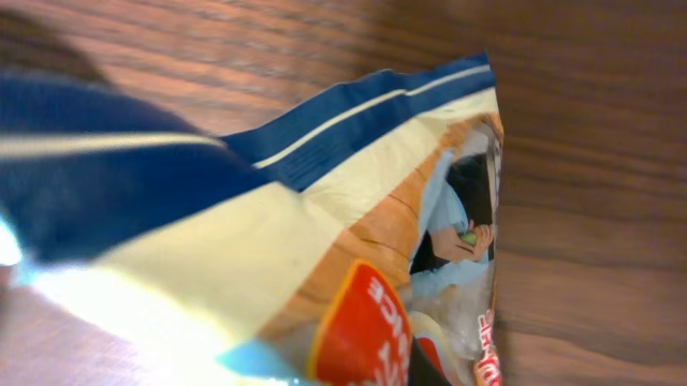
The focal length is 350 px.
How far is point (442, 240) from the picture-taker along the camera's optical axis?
0.316 ft

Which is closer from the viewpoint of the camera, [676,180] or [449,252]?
[449,252]

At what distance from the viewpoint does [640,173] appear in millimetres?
119

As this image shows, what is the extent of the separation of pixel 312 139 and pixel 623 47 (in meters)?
0.105

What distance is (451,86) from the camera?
0.366 feet

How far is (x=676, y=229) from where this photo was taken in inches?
4.82

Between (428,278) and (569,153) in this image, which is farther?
(569,153)

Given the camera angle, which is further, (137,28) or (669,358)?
(669,358)

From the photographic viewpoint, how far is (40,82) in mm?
112

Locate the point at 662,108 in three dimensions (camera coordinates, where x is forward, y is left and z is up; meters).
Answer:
(0.115, -0.108, 0.028)

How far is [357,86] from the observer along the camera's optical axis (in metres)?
0.112

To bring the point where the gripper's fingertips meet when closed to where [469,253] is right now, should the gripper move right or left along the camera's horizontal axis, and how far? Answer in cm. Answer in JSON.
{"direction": "right", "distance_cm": 3.8}

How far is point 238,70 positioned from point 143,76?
31 mm

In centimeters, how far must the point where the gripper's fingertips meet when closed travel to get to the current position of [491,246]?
5.1

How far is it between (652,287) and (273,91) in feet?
0.500

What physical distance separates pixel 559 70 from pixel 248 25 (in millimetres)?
102

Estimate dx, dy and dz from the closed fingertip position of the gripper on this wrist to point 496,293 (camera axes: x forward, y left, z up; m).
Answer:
(0.031, -0.057, -0.002)

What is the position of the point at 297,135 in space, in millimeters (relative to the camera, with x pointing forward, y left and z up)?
(113, 14, 18)

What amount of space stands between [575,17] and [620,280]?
3.67 inches

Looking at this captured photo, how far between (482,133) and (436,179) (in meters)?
0.027

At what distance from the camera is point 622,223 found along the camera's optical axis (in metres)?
0.122

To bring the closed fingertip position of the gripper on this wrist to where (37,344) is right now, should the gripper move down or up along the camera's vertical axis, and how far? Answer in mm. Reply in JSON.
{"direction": "down", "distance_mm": 22}

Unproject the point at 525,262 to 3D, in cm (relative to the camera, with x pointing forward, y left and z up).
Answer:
(12.4, -6.6, -2.5)

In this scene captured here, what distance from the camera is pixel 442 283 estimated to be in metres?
0.098

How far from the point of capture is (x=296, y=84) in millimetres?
113
